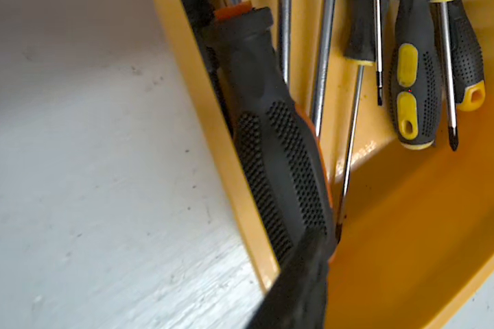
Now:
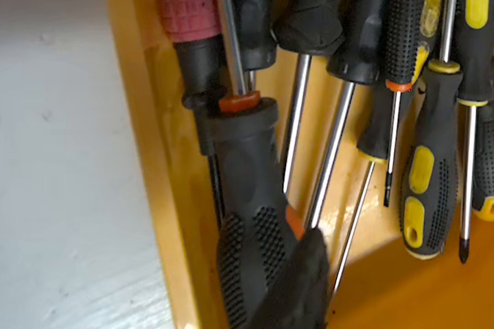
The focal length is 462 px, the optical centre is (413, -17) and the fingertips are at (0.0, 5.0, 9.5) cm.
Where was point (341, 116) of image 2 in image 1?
[327, 26]
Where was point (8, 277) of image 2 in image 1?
[15, 226]
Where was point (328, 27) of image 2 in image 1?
out of view
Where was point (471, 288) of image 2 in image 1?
[461, 175]
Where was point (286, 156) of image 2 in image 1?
[282, 67]
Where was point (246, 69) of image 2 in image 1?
out of view
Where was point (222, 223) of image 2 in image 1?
[235, 126]
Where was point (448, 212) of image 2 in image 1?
[435, 103]
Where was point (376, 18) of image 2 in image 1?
out of view
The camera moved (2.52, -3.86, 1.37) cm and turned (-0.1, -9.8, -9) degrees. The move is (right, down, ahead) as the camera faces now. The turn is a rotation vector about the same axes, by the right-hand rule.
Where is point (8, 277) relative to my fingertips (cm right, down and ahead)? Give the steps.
Same point in image 1: (15, 226)
Lens distortion: small
With the camera's turn undone = (15, 226) rotated by (0.1, 9.8, 9) degrees = (109, 144)
Parallax in y = 144 - 277 = -133 px
Pixels from centre = 144 - (-17) = 161 px
Depth = (focal length * move down - pixels from centre * move ahead) / parallax = (462 * (-3.86) - 161 * 1.37) / (-133) = (-1783.32 - 220.57) / (-133) = -2003.89 / (-133) = 15.1 cm
Right of the camera ~ -13.3 cm
Down from the camera ~ 9.1 cm
Offset = (right, down, depth) - fingertips = (-13.3, 9.1, 15.1) - (0.0, 5.0, 9.5) = (-13.3, 4.1, 5.6) cm
Between the fingers? no
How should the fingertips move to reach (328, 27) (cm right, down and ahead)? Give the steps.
Same point in image 1: out of view, so can't triangulate
Estimated depth ~ 18.2 cm
Right of the camera = (x - centre x) * depth / focal length = (328 - 413) * 18.2 / 462 = -3.3 cm
Down from the camera = (y - centre y) * depth / focal length = (27 - (-17)) * 18.2 / 462 = 1.7 cm
Offset = (right, down, depth) - fingertips = (-3.3, 1.7, 18.2) - (0.0, 5.0, 9.5) = (-3.3, -3.3, 8.7) cm
Between the fingers? no
